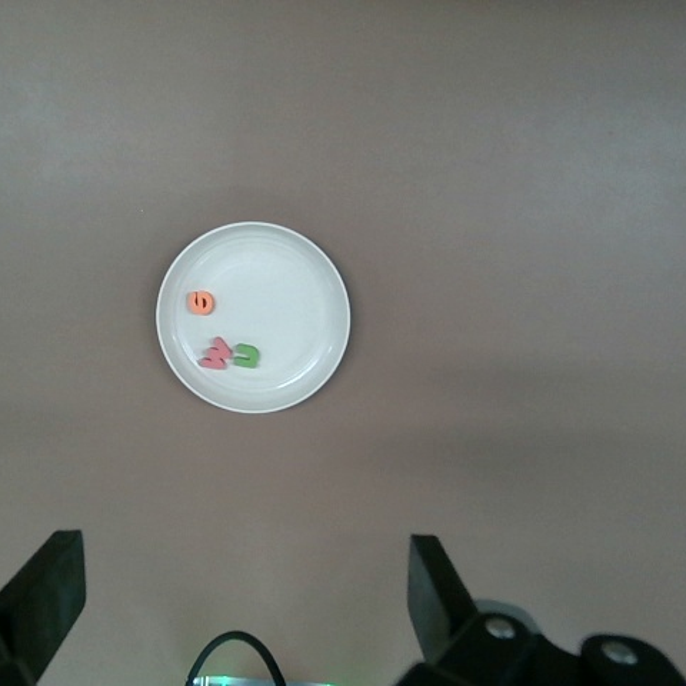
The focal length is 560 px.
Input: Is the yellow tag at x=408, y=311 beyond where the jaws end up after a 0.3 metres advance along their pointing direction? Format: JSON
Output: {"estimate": null}
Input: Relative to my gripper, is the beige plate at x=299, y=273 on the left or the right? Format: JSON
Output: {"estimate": "right"}
